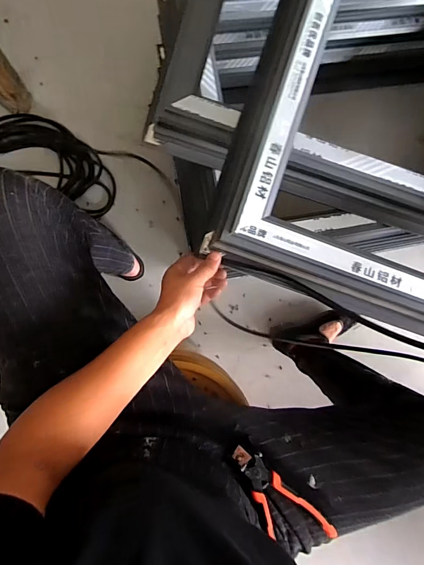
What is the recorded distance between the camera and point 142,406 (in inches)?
18.31

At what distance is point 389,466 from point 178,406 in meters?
0.302

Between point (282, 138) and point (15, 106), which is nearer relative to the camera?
point (282, 138)

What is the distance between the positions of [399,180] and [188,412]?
459mm

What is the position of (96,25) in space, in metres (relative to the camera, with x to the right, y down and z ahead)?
(-0.299, -0.667, 0.932)

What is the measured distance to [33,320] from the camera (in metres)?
0.437

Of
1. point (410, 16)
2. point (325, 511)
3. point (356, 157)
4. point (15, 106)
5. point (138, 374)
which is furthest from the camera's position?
point (15, 106)

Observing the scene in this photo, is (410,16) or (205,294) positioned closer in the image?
(205,294)

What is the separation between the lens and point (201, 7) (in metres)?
0.502

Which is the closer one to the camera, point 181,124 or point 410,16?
point 181,124

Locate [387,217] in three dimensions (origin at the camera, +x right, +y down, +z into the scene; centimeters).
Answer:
(29.9, -11.1, 60.9)

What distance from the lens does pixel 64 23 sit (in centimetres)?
93.9

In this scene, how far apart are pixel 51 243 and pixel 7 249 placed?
5.0cm

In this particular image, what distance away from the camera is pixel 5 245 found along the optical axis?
1.416ft

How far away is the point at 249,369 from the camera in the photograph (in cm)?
98.1

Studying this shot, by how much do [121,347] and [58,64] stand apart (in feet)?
2.886

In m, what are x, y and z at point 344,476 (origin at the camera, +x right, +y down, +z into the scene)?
(0.182, 0.266, 0.492)

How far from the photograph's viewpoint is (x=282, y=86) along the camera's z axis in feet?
1.444

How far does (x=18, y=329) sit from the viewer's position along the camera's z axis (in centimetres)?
43.5

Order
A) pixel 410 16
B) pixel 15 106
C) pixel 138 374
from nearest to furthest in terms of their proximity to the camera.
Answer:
pixel 138 374 < pixel 410 16 < pixel 15 106

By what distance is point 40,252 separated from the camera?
44.7 cm

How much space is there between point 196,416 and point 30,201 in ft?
1.170

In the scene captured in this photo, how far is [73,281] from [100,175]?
562 mm
